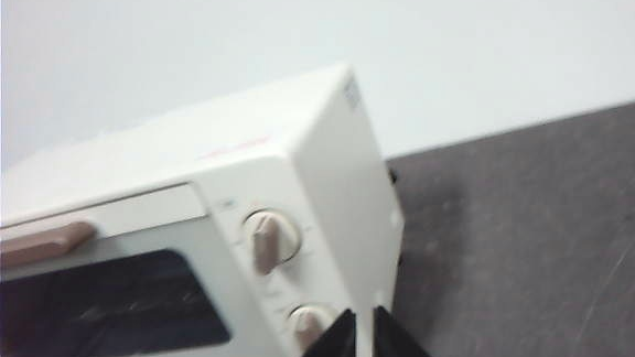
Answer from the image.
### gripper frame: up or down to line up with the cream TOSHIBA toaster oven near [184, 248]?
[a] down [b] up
a

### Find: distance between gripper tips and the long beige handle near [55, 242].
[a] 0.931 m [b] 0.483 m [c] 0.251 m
c

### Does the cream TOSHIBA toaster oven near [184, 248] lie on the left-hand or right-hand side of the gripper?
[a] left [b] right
a

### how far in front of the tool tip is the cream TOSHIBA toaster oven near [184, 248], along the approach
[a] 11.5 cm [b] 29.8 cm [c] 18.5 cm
c

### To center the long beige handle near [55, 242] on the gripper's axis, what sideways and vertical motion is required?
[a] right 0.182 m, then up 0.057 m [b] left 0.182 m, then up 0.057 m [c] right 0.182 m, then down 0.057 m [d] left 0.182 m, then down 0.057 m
d

